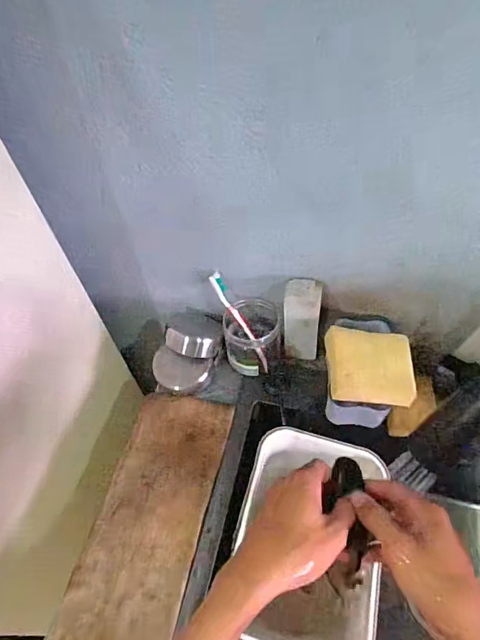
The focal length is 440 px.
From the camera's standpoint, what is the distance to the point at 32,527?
0.70 meters

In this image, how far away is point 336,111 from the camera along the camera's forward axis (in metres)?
0.49

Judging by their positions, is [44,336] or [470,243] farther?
[44,336]

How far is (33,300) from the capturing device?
2.166ft

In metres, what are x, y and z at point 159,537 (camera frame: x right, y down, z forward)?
(-0.108, 0.293, 0.594)

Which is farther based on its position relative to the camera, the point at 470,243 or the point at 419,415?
the point at 419,415

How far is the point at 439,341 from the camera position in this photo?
659mm

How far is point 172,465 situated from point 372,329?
0.36m

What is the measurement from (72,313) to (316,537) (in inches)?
21.06

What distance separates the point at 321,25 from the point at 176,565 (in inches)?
25.80

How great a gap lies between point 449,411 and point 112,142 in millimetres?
623

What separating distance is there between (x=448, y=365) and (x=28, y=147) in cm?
64.6

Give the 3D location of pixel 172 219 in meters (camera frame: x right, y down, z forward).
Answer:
(-0.096, -0.143, 0.627)

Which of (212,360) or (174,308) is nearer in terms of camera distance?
(212,360)

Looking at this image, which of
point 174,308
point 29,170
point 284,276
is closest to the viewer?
point 29,170

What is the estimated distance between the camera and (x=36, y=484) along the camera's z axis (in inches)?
27.63

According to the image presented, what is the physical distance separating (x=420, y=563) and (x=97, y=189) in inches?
21.62

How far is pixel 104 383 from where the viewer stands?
32.91 inches

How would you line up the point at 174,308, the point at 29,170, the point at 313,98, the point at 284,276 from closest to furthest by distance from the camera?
the point at 313,98 → the point at 29,170 → the point at 284,276 → the point at 174,308

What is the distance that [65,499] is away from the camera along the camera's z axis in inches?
30.12

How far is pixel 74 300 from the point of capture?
2.380 ft

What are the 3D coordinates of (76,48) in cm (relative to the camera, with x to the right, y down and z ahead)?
(-16.5, -27.4, 44.5)

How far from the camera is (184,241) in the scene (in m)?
0.66
